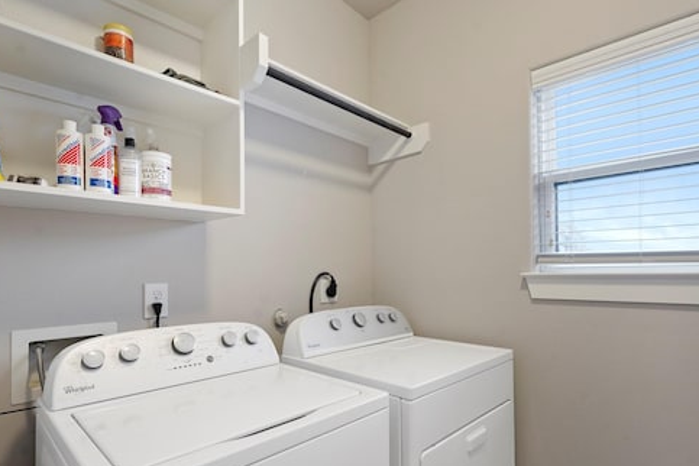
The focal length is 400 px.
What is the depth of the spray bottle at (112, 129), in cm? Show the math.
Edges: (99, 105), (118, 193)
True size ≈ 26.5 cm
Size in pixels = sqrt((118 - 99)^2 + (193 - 105)^2) = 90 px
Distance = focal length * true size / size in pixels = 400 * 26.5 / 90 = 117.8 cm
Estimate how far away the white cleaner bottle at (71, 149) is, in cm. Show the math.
Edges: (69, 119), (69, 188)
True size ≈ 17.8 cm
Size in pixels = 188 - 119 = 69 px
Distance = focal length * true size / size in pixels = 400 * 17.8 / 69 = 103.2 cm
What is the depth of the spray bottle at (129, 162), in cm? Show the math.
Edges: (130, 128), (129, 196)
True size ≈ 19.6 cm
Size in pixels = sqrt((130 - 129)^2 + (196 - 128)^2) = 68 px
Distance = focal length * true size / size in pixels = 400 * 19.6 / 68 = 115.3 cm
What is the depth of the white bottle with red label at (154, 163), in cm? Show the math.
Edges: (152, 129), (152, 198)
True size ≈ 20.3 cm
Size in pixels = 198 - 129 = 69 px
Distance = focal length * true size / size in pixels = 400 * 20.3 / 69 = 117.7 cm
